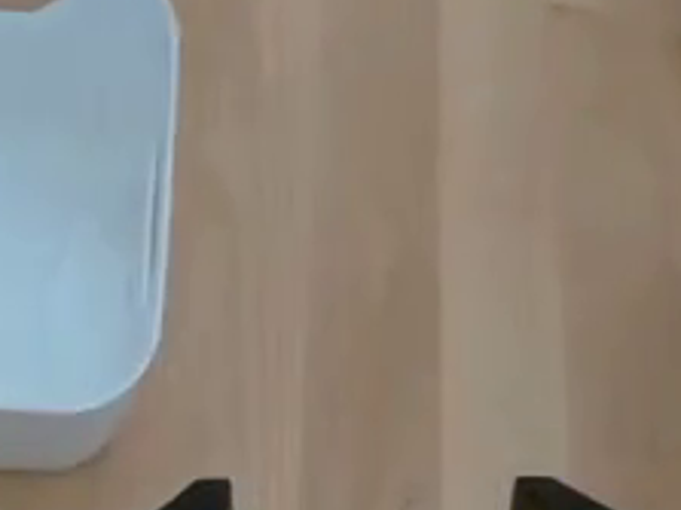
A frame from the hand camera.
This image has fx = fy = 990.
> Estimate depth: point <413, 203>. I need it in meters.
0.373 m
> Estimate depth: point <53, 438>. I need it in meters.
0.254 m
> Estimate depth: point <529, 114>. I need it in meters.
0.404 m
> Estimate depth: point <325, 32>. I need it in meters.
0.398 m
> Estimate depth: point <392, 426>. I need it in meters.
0.330 m
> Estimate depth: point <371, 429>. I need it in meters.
0.328 m
